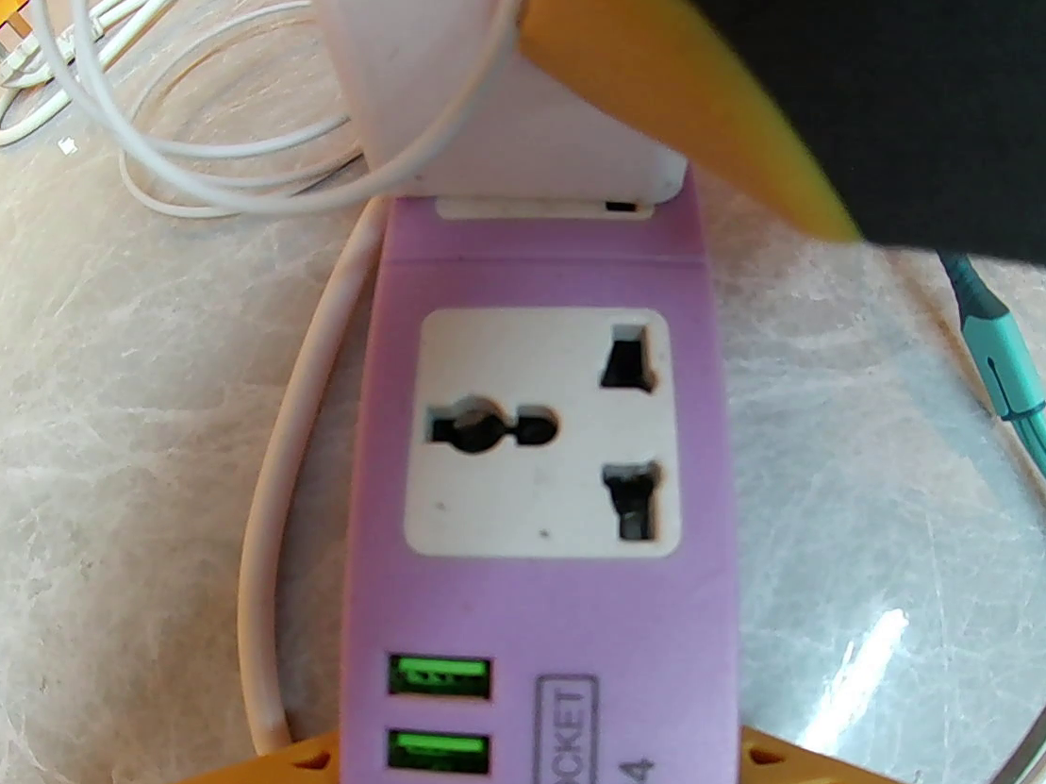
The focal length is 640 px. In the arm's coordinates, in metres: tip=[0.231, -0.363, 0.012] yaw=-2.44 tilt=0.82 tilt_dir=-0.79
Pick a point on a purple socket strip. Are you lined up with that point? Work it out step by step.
Purple socket strip: pixel (537, 611)
Spot straight below the gripper: (486, 729)
Gap right in the image ~ 0.009 m
Gap up in the image ~ 0.016 m
Image right, in the arm's axes = (cos(yaw), sin(yaw)) = (cos(-2.44), sin(-2.44)) = (-0.764, -0.645)
Image up, in the arm's axes = (-sin(yaw), cos(yaw)) = (0.645, -0.764)
Move = gap right * image right + gap up * image up = 0.009 * (-0.764, -0.645) + 0.016 * (0.645, -0.764) = (0.003, -0.018) m
Goal = tip + move = (0.231, -0.363) + (0.003, -0.018) = (0.234, -0.381) m
Distance to move = sqrt(0.003**2 + (-0.018)**2) = 0.018 m
Lined up (within 0.02 m)? 0.018 < 0.02, so yes
